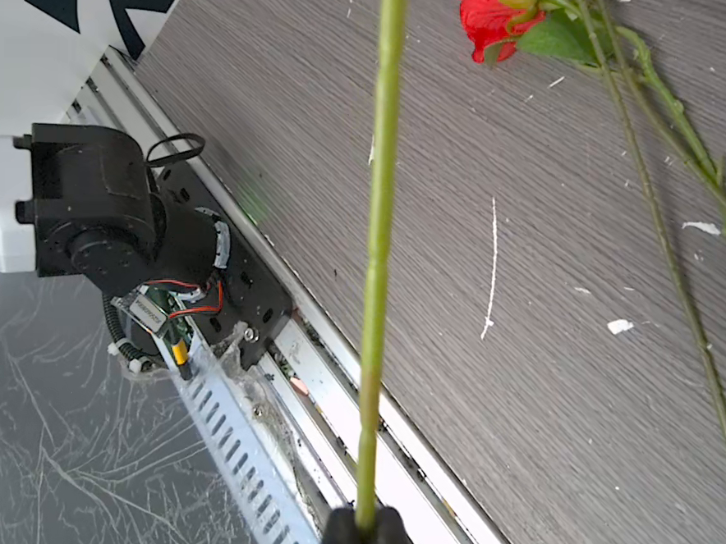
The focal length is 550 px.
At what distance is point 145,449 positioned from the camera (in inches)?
17.61

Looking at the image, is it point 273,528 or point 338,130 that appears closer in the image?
point 273,528

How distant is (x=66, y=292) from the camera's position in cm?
54.9

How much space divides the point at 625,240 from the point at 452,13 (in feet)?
0.63

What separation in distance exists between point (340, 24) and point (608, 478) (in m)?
0.35

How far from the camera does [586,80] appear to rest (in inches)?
12.45

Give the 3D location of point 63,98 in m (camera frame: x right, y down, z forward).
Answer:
(-0.345, -0.190, 0.620)

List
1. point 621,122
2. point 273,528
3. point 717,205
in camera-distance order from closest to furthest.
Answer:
point 717,205 → point 621,122 → point 273,528

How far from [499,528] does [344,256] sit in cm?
18.1

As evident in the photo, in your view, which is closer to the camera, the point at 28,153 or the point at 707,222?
the point at 707,222

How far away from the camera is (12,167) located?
314 millimetres

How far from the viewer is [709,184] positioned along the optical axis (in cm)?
26.9

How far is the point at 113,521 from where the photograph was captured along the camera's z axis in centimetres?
45.2

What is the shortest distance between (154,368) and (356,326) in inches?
7.44

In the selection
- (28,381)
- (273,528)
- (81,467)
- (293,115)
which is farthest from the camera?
(28,381)

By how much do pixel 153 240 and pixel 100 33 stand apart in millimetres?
371

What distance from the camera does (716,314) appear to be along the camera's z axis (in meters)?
0.27

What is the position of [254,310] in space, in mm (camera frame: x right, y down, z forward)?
(-80, 24, 407)

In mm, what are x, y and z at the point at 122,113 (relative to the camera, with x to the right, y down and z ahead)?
(-253, -158, 568)

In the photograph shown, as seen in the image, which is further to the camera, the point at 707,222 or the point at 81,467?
the point at 81,467

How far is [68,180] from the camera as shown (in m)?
0.32

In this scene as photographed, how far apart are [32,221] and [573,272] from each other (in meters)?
0.30

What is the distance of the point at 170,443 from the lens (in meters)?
0.44
